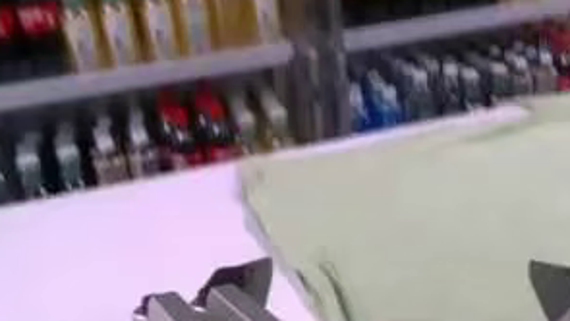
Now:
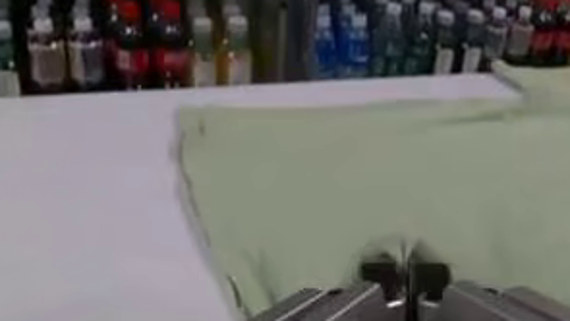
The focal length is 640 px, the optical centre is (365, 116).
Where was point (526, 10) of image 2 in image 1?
[546, 55]
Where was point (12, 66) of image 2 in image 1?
[82, 184]
